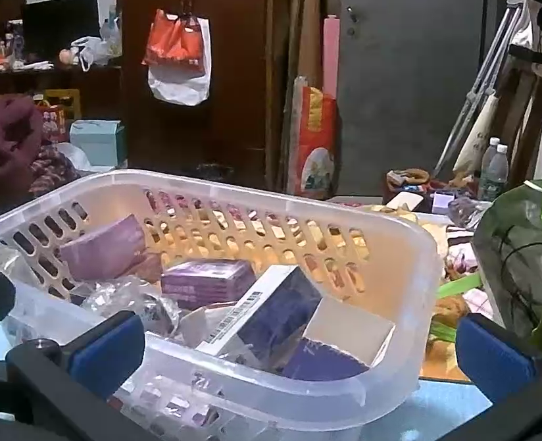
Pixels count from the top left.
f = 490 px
- How far is pixel (199, 85) from where the picture was taken? Answer in m.
- 2.3 meters
- How far back from the lens is pixel (477, 51)? Answer in m.
- 2.3 meters
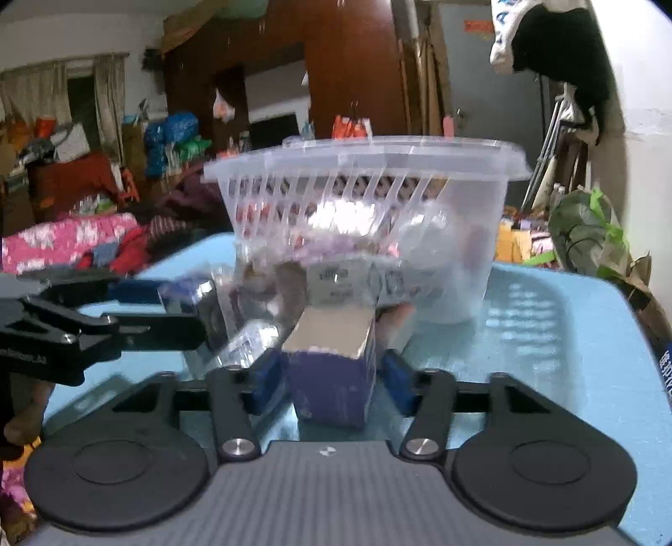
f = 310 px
- How far is pixel (305, 54) from where the picture was taken? Answer in m.
- 2.1 meters
- How far back from the lens is pixel (186, 127)? Answer in m.
- 2.6 meters
